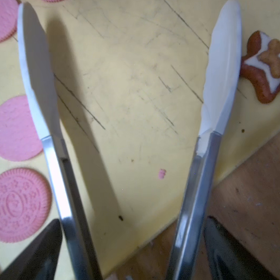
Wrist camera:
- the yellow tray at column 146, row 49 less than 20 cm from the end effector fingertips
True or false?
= true
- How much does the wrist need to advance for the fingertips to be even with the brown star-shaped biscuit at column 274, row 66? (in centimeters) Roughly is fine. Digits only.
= 6
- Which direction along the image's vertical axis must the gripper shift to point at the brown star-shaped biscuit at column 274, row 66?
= up
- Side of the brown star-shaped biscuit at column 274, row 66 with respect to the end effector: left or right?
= right
